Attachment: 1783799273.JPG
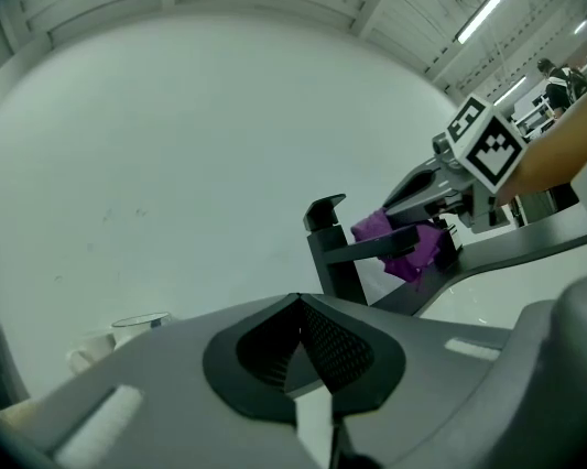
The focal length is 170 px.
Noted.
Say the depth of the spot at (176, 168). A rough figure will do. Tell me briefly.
About 24 cm from the camera.
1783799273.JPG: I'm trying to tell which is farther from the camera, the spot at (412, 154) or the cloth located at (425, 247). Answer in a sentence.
The spot at (412, 154) is farther.
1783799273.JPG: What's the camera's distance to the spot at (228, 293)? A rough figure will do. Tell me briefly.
Looks like 23 cm.
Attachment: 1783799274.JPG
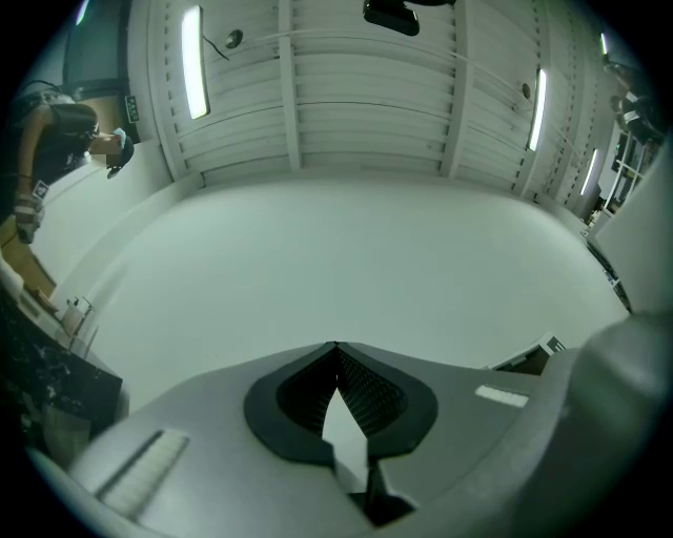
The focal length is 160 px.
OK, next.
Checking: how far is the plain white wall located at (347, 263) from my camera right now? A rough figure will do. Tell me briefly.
Estimated at 52 cm.
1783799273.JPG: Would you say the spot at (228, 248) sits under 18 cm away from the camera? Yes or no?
no
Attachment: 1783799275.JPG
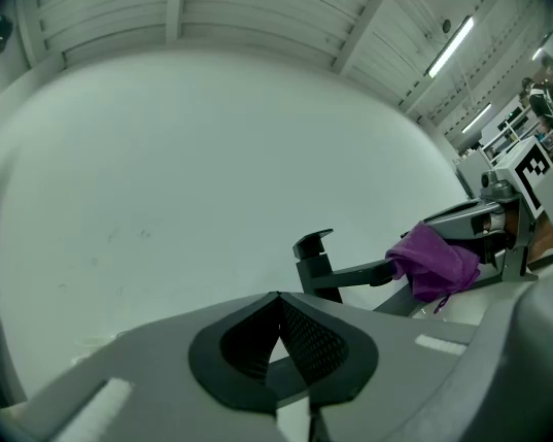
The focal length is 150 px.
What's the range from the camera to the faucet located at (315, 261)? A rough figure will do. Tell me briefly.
Depth: 23 cm.
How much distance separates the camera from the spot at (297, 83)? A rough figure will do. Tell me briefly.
Close to 72 cm.
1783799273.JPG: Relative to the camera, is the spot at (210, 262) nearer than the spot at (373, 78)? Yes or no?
yes
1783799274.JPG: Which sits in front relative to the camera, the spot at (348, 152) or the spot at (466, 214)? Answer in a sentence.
The spot at (466, 214) is closest.
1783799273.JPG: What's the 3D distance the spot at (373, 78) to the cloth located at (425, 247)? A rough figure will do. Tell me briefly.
About 95 cm apart.
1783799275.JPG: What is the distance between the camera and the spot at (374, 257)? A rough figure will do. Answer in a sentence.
It's 35 cm away.
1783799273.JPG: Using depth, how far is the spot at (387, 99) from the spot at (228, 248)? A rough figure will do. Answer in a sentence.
That's roughly 87 cm.
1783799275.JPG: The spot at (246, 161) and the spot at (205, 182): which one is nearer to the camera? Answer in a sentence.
The spot at (205, 182) sits closer.
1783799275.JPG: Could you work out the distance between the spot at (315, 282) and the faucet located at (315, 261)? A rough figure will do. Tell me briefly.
About 3 cm apart.
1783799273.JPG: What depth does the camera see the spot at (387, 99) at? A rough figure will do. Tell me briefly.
About 54 cm from the camera.
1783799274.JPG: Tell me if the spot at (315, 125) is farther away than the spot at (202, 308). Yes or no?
yes
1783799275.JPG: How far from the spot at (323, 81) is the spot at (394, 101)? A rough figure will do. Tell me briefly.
Around 276 cm, point to point.
